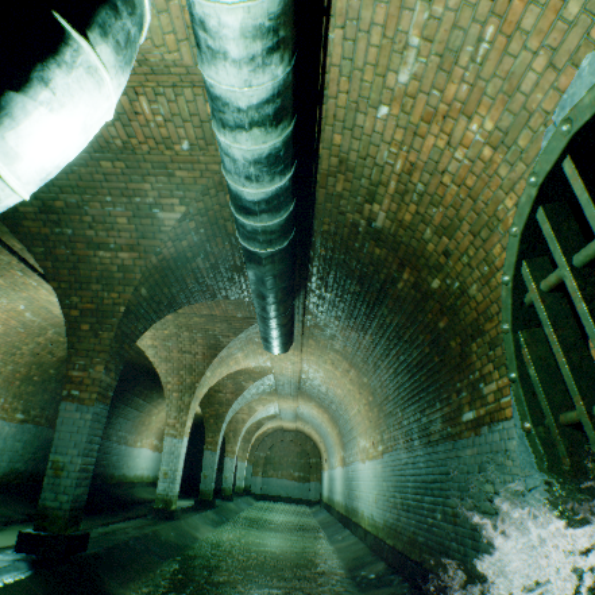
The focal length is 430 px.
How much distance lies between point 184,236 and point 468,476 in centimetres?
440

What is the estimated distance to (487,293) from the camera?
4258 mm

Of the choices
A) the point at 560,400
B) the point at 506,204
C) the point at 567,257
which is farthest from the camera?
the point at 506,204

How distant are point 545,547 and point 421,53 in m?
3.40

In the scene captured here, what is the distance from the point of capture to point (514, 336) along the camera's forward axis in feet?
9.41

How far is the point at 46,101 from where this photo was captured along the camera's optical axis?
1.50 meters

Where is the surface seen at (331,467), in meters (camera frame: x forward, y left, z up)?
(20.89, -1.56, -8.38)

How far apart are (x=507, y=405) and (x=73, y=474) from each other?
16.3 feet

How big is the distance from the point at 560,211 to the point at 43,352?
39.9ft

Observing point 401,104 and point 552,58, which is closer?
point 552,58

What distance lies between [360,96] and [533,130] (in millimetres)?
1406

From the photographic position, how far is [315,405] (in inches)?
686

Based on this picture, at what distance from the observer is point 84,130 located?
169 cm

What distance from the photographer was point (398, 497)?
7.61 m

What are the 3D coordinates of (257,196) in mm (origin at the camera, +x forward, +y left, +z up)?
(3709, 363, 843)

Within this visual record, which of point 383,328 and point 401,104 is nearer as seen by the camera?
point 401,104

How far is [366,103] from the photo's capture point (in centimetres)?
391

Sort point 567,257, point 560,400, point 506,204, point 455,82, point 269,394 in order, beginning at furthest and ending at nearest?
point 269,394 → point 506,204 → point 455,82 → point 560,400 → point 567,257

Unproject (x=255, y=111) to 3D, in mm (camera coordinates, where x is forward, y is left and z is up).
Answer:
(2902, 292, 1204)

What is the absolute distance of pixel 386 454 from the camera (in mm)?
8808

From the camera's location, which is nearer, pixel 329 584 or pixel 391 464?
pixel 329 584

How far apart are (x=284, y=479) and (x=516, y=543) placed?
87.5 ft

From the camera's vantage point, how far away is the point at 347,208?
17.4ft
